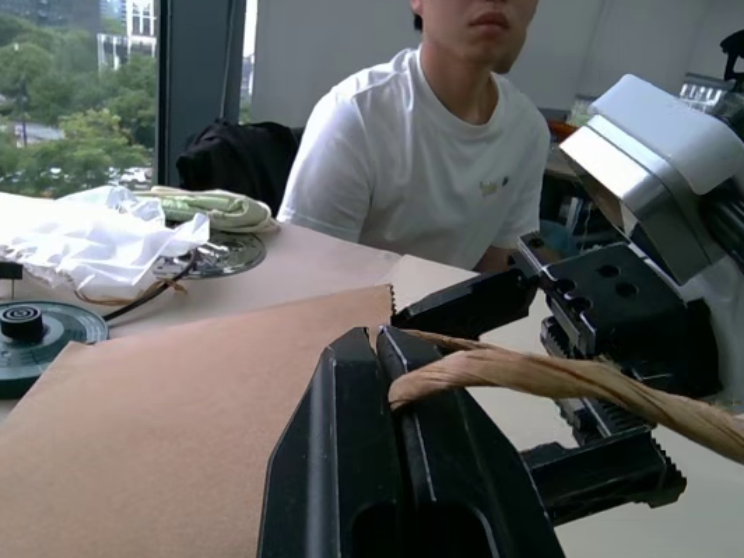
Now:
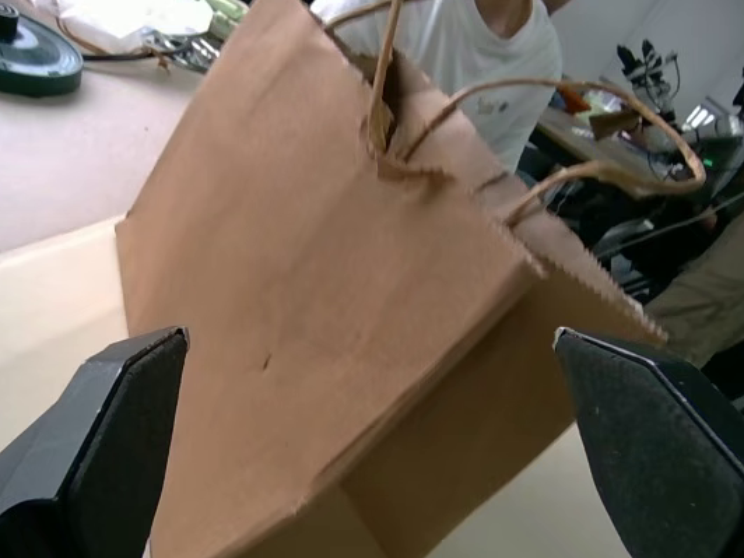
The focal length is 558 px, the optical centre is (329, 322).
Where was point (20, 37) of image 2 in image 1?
[47, 330]
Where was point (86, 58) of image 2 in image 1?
[108, 318]
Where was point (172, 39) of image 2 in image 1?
[181, 256]
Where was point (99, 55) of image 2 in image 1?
[121, 307]
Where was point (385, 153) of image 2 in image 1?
moved
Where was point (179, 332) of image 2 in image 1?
on the gripper
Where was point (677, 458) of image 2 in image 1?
on the gripper
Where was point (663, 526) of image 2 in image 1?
on the gripper
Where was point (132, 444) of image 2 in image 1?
on the gripper
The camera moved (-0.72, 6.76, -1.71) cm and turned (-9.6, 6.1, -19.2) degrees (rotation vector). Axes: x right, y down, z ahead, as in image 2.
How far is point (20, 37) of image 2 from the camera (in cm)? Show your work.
Match in image 1: (47, 330)
Lens distortion: too large to triangulate
Depth by eye ≈ 37.9 cm
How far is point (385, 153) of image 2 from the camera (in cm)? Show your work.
Match in image 1: it moved, so can't triangulate
Depth by eye ≈ 15.2 cm
